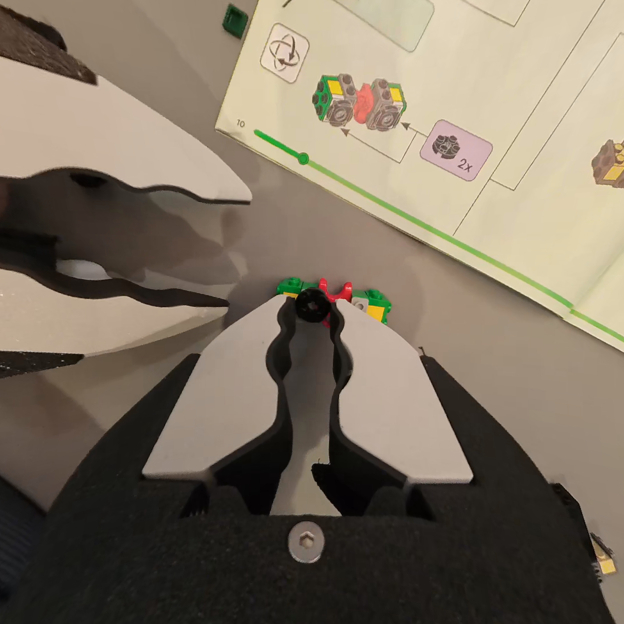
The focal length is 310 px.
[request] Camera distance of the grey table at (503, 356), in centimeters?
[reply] 17.0cm
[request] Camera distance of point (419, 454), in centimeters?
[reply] 6.6cm
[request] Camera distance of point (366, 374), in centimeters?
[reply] 8.7cm
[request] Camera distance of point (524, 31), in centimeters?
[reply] 12.6cm
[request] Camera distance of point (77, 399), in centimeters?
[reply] 18.3cm
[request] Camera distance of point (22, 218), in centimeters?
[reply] 15.4cm
